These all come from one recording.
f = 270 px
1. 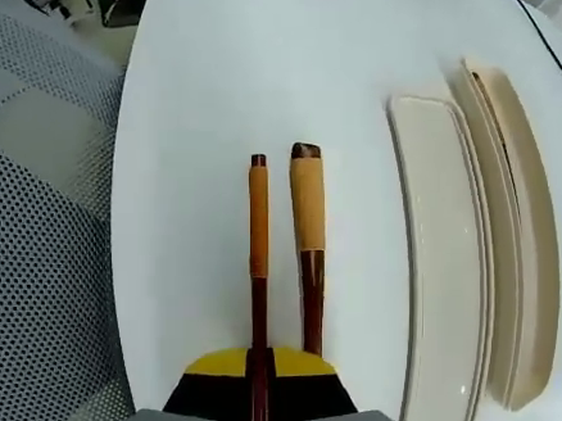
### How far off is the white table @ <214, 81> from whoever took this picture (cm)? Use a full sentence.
The distance between the camera and the white table @ <214, 81> comes out to 15.9 centimeters.

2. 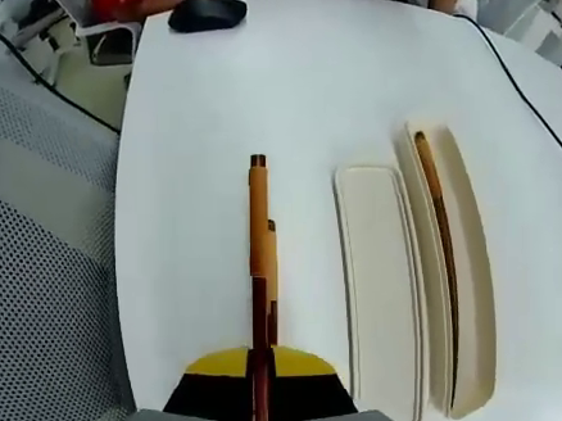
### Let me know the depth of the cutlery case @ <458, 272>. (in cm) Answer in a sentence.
The camera is separated from the cutlery case @ <458, 272> by 17.7 centimeters.

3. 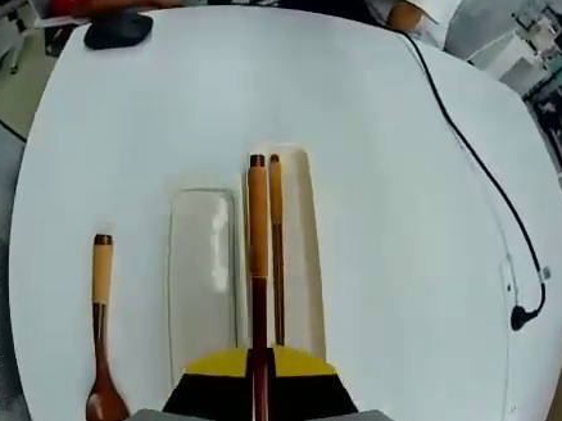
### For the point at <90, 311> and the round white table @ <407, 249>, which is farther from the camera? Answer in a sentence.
Out of the point at <90, 311> and the round white table @ <407, 249>, the one further from the camera is the round white table @ <407, 249>.

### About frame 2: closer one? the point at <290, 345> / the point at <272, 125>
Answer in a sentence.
Of the point at <290, 345> and the point at <272, 125>, the one in front from the camera's view is the point at <290, 345>.

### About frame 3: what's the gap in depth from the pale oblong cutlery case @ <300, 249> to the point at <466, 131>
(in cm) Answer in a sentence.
The depth of the point at <466, 131> exceeds that of the pale oblong cutlery case @ <300, 249> by 14.8 centimeters.

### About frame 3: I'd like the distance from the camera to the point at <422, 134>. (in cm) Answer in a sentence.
The distance between the lens and the point at <422, 134> is 31.9 centimeters.

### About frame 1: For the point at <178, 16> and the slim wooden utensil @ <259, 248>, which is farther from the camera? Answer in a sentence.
Between the point at <178, 16> and the slim wooden utensil @ <259, 248>, the one lying at greater depth is the point at <178, 16>.

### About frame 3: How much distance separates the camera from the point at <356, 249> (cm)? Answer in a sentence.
The distance between the lens and the point at <356, 249> is 23.7 centimeters.

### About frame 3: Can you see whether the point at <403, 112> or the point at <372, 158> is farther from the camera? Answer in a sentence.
Looking at the point at <403, 112> and the point at <372, 158>, the one further back is the point at <403, 112>.

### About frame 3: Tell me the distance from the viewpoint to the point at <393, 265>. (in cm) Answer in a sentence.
The point at <393, 265> has a depth from the camera of 24.2 centimeters.

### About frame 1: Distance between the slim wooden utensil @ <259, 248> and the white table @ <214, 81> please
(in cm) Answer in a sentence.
Measured point to point, the slim wooden utensil @ <259, 248> and the white table @ <214, 81> are 11.1 centimeters apart.

